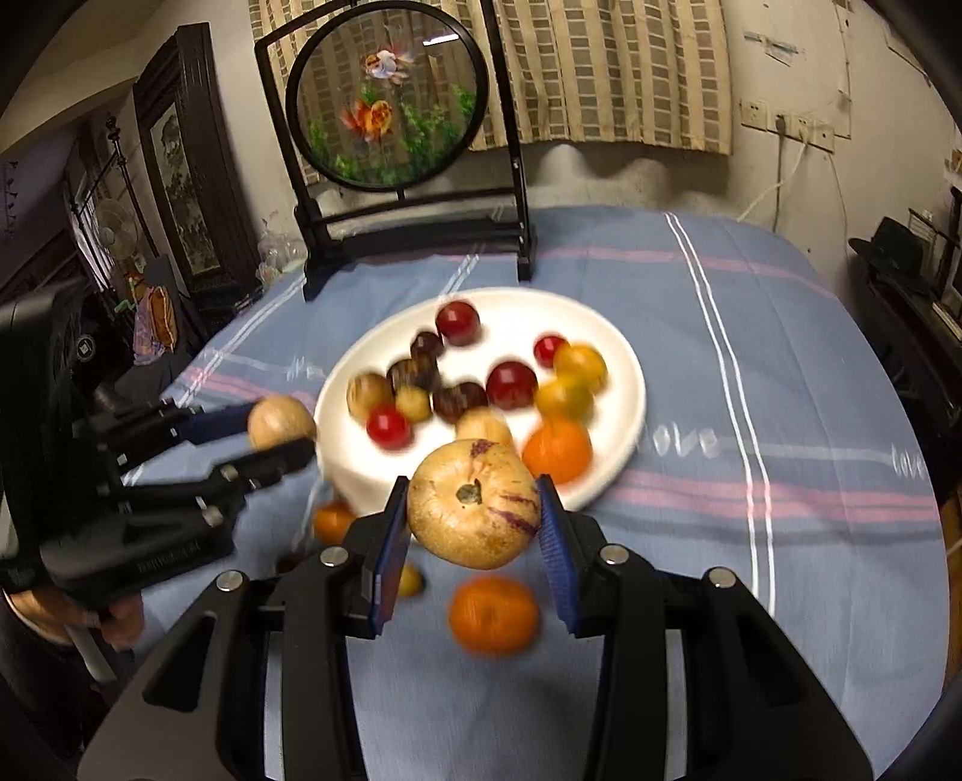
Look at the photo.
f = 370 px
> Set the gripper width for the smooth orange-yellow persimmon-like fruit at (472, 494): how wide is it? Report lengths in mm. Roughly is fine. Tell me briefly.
Close to 38 millimetres.
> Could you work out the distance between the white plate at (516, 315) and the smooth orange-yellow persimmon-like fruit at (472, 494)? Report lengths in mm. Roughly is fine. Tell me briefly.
270 millimetres or so.
